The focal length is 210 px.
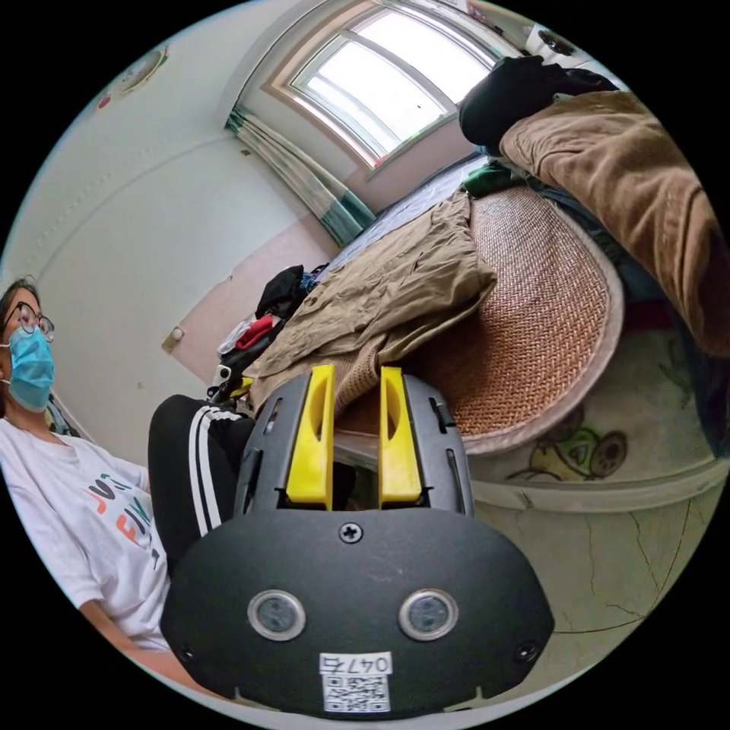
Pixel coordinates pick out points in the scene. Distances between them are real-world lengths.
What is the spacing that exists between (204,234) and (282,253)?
951 millimetres

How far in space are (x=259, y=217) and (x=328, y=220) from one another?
885 millimetres

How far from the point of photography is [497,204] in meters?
0.322

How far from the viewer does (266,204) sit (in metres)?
2.015

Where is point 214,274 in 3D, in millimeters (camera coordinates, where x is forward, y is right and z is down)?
(1730, -1568, -996)

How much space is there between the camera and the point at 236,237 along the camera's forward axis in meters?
1.844

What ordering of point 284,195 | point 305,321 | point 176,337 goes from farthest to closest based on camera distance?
point 284,195, point 176,337, point 305,321

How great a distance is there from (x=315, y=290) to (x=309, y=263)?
1779 mm

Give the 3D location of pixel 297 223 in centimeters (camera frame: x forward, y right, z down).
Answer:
(228.5, -90.4, -191.6)

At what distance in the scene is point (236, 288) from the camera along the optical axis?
73.82 inches

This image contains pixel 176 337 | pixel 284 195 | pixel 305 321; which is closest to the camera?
pixel 305 321

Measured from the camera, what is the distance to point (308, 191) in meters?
2.113

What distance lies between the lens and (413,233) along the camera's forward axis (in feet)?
1.828

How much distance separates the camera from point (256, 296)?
6.554ft

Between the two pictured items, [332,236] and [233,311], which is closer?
[233,311]

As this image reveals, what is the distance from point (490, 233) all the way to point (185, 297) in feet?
7.908

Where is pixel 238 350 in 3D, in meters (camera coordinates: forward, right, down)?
(1.027, -0.696, -0.119)

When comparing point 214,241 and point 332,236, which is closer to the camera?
point 214,241

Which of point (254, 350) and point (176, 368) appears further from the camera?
point (176, 368)

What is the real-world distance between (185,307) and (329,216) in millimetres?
2024

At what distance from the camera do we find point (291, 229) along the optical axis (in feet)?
7.334

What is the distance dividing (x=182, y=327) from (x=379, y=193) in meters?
2.637

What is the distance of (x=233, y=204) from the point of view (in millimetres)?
1768
